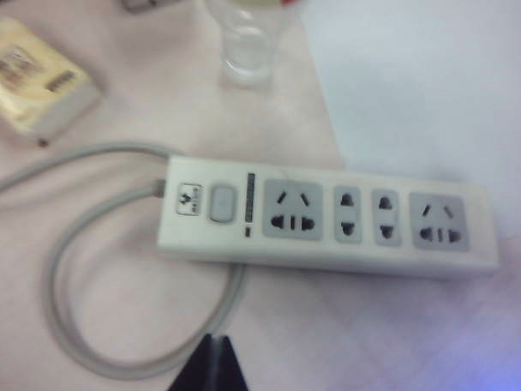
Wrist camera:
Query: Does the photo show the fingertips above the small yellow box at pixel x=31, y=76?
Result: No
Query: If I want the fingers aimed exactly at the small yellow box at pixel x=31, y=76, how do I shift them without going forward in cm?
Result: Left by 13.2 cm, then up by 2.1 cm
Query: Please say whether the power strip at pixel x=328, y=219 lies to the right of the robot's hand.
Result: Yes
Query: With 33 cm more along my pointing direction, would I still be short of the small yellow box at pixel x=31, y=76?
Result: No
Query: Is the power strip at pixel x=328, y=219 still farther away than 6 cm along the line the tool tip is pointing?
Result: Yes
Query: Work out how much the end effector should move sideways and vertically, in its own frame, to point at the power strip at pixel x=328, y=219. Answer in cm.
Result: Right by 5.1 cm, then down by 4.5 cm
